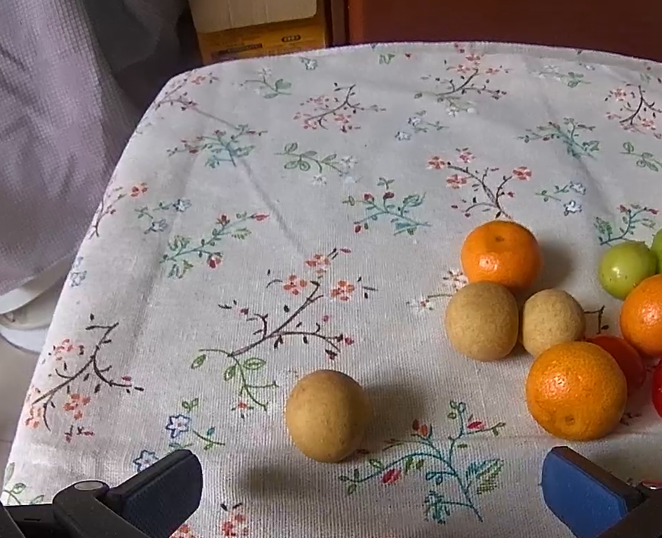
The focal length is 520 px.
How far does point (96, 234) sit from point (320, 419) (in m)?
0.167

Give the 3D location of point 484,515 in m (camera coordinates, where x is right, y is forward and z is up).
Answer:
(0.047, 0.145, -0.076)

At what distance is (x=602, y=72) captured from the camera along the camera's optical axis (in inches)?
12.91

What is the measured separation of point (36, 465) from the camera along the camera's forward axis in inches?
6.37

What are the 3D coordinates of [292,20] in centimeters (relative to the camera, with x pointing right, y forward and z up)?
(-4.1, 47.3, 24.4)

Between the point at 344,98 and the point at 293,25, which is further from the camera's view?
the point at 293,25

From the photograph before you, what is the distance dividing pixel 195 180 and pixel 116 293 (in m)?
0.084

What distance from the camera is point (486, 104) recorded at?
31.0cm

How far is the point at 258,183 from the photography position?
27.0cm

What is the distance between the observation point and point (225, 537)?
5.75 inches

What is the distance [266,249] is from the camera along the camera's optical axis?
0.235 metres

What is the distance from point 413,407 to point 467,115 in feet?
0.648

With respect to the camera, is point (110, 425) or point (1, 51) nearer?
point (110, 425)

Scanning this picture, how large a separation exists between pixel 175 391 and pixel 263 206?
10.7 centimetres

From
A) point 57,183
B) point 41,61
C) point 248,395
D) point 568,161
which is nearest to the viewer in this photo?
point 248,395

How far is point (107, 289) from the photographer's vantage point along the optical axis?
0.726 feet

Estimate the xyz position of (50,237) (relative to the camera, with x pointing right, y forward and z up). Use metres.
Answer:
(-0.292, 0.490, 0.040)

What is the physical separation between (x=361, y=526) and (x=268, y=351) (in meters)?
0.076

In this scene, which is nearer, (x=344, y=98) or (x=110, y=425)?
(x=110, y=425)

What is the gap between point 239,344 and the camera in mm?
199

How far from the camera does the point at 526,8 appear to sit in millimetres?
327

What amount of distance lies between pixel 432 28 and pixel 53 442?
34.4cm

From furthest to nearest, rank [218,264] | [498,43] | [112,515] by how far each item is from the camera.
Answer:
[498,43] > [218,264] > [112,515]
